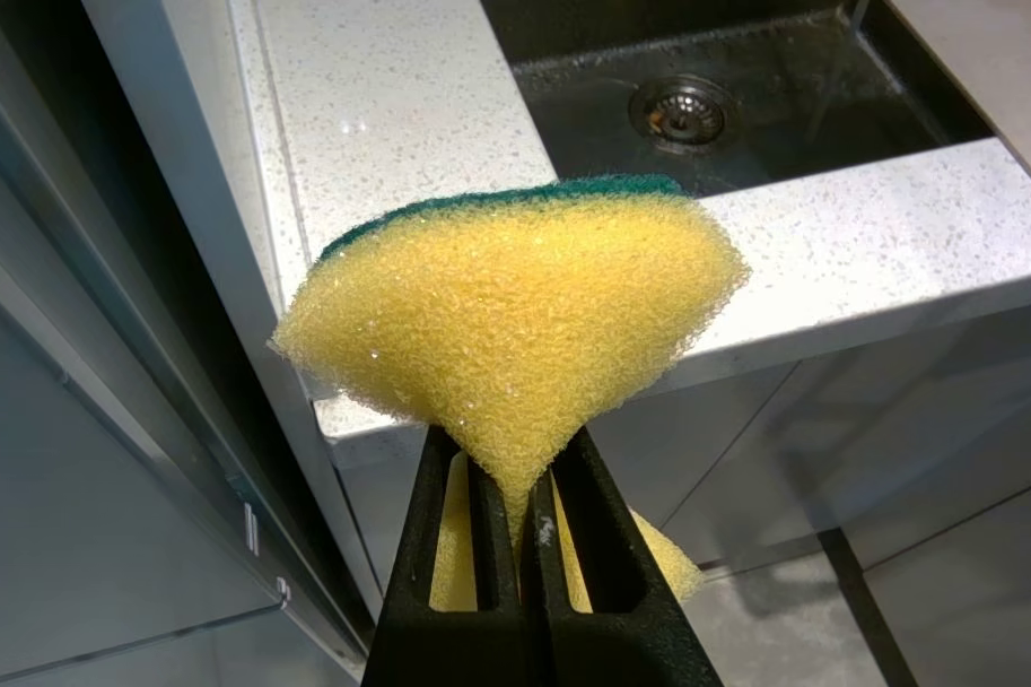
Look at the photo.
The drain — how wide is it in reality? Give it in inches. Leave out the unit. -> 4.0
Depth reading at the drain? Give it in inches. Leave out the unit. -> 29.4
